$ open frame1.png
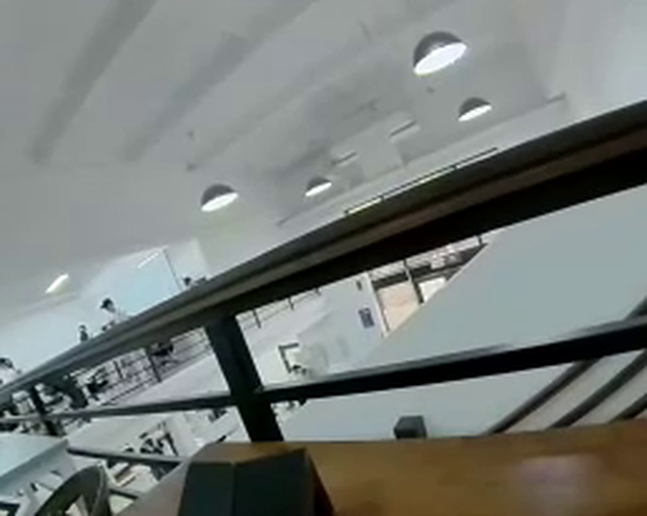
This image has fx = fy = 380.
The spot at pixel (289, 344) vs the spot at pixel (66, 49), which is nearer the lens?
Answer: The spot at pixel (66, 49).
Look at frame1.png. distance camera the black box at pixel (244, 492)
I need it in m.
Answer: 0.30 meters.
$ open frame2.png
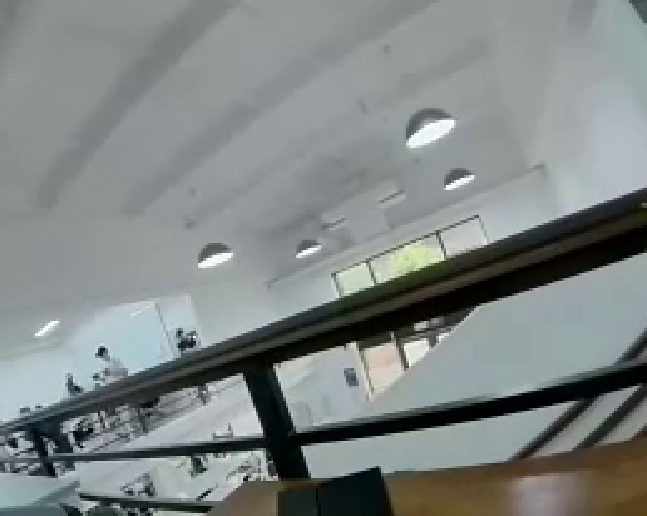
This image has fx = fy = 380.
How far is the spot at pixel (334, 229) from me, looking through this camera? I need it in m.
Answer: 7.33 meters.
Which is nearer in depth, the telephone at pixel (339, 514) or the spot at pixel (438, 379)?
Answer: The telephone at pixel (339, 514).
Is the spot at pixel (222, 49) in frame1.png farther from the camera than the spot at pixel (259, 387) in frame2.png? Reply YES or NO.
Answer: YES.
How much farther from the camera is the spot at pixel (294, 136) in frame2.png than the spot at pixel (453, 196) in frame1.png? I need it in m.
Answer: 5.09 meters.
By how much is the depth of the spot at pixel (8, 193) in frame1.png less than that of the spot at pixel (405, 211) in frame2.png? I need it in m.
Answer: 2.78 meters.
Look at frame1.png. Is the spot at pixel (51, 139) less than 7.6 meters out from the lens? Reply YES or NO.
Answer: YES.
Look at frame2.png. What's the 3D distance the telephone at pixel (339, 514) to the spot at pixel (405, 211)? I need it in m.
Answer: 6.96 meters.
